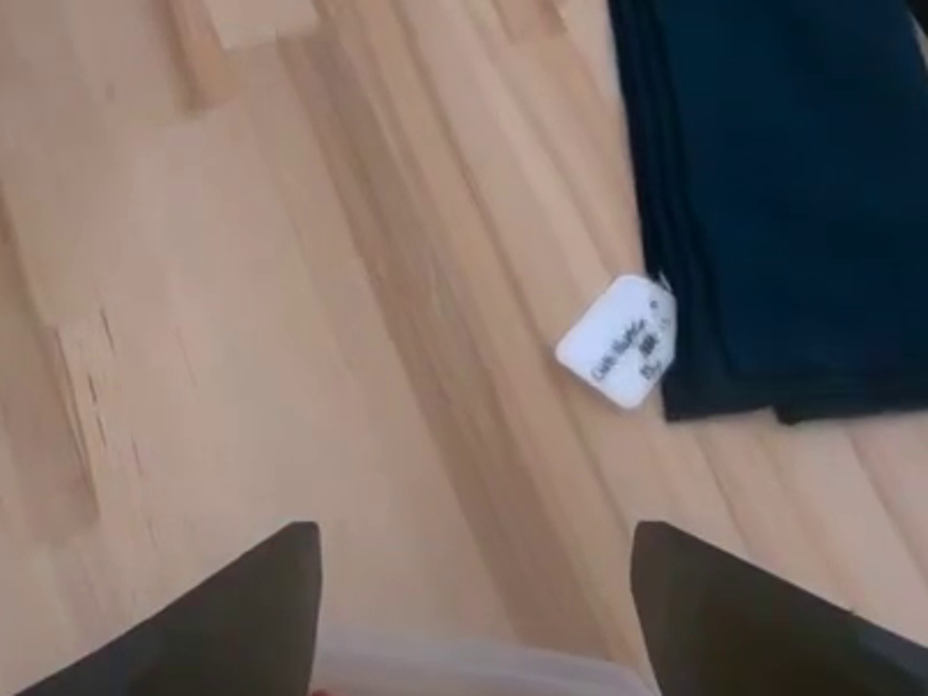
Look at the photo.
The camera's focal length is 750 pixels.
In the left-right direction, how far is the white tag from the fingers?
6.1 centimetres right
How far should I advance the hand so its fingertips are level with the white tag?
~16.5 centimetres
